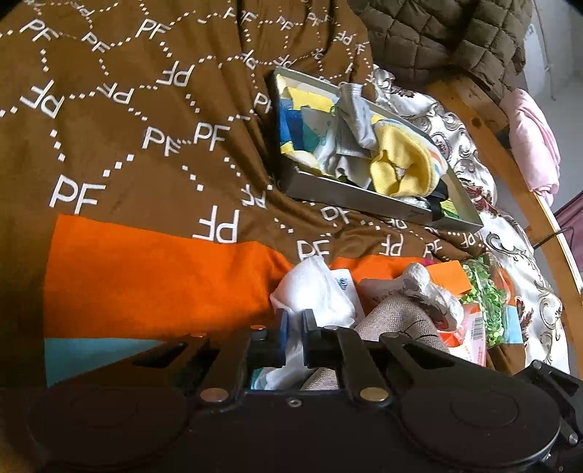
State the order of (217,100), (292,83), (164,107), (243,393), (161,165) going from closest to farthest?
(243,393) < (161,165) < (164,107) < (217,100) < (292,83)

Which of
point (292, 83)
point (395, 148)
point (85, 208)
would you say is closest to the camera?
point (85, 208)

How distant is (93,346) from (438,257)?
0.387 meters

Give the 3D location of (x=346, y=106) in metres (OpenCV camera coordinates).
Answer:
(0.054, -0.153, 0.255)

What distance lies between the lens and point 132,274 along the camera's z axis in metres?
0.126

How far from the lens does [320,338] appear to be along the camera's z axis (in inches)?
4.00

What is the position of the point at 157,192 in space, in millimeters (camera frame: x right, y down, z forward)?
(-87, -38, 155)

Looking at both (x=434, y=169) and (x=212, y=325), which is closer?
(x=212, y=325)

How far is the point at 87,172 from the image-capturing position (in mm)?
123

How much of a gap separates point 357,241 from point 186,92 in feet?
0.737

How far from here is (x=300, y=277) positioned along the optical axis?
0.175 m

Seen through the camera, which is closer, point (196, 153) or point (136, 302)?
point (136, 302)

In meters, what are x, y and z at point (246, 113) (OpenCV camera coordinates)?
(-0.051, -0.145, 0.256)

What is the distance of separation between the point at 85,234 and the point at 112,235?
0.053 feet

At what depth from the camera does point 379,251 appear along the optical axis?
274 mm

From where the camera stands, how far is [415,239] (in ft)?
1.028

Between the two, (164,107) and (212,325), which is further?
(164,107)

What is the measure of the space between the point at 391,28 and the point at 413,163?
59.5 centimetres

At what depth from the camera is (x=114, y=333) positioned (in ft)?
0.339

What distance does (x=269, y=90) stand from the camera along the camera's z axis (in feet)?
1.106

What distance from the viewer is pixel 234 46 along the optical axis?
9.82 inches

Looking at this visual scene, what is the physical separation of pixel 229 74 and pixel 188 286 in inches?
9.29

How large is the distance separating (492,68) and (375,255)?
0.641 metres
